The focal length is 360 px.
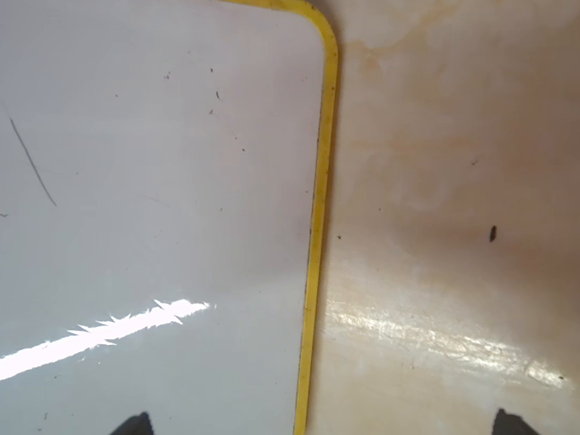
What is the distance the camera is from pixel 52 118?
14.5 centimetres

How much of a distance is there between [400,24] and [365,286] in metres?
0.103

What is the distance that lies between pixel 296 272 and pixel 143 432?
90 millimetres

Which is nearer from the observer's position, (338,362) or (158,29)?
(158,29)

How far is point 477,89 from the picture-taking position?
13.1 centimetres

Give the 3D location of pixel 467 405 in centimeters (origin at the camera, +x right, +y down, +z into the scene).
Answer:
(7.5, 7.4, 14.1)

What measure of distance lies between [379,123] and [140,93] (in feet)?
0.316

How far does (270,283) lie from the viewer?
0.169m

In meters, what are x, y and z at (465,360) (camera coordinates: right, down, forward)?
(0.073, 0.055, 0.140)

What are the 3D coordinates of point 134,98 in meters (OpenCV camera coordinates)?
(-0.060, -0.043, 0.147)

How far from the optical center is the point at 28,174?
147mm

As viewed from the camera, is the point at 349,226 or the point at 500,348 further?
the point at 349,226

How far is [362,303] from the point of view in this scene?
163mm

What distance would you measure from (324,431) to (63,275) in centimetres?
14.2

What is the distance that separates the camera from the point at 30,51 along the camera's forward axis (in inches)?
5.51

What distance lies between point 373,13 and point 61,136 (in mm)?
132

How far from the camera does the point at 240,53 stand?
0.150 meters

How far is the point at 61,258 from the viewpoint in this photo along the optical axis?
154mm

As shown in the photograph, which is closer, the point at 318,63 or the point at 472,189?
the point at 472,189

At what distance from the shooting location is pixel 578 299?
118 mm
